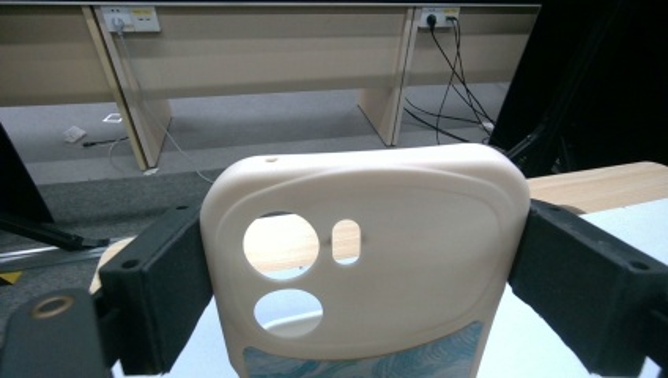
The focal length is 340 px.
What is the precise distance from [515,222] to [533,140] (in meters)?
1.47

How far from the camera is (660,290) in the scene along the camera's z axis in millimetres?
62

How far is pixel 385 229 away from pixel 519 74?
143.6cm

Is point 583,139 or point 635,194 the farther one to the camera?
point 583,139

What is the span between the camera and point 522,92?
4.285ft

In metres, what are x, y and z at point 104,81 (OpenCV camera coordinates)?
(-0.909, -0.431, 1.348)

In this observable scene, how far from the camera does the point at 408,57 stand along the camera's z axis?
151.6 centimetres

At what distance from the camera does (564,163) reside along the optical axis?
4.238 ft

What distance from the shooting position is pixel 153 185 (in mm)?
1506

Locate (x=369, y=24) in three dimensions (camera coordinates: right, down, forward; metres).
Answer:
(0.150, -0.686, 1.415)

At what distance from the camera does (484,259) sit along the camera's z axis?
0.09 meters

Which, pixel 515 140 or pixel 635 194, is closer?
pixel 635 194

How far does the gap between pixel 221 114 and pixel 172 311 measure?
2.15 metres

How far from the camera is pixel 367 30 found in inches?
56.30

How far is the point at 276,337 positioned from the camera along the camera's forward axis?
94 millimetres

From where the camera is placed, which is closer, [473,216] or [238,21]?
[473,216]

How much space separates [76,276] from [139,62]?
831 mm

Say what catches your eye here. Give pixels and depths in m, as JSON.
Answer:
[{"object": "cream phone case", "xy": [371, 260], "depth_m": 0.087}]
